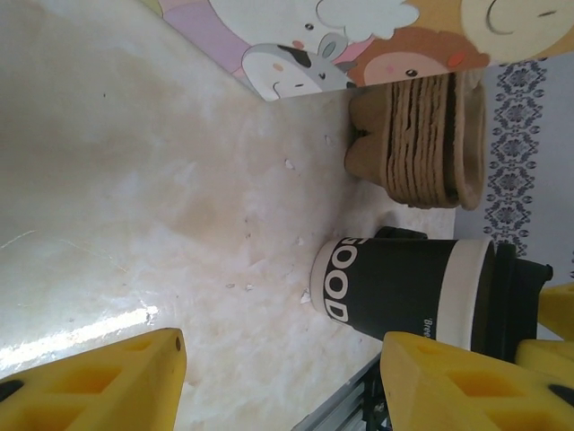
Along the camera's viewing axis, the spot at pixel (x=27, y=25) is 11.3cm out.
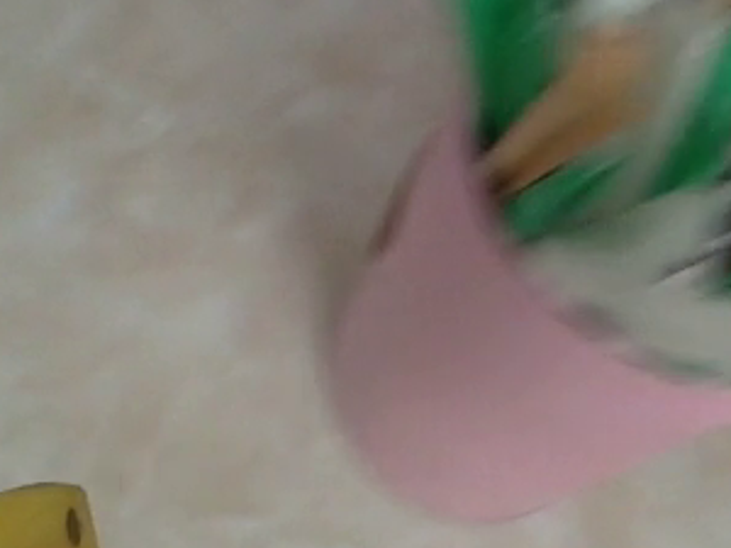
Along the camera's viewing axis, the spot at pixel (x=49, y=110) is 35.3cm out.
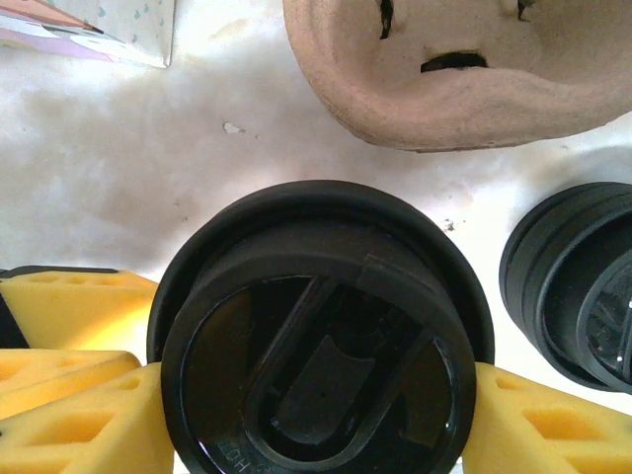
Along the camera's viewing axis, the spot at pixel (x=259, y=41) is 18.8cm out.
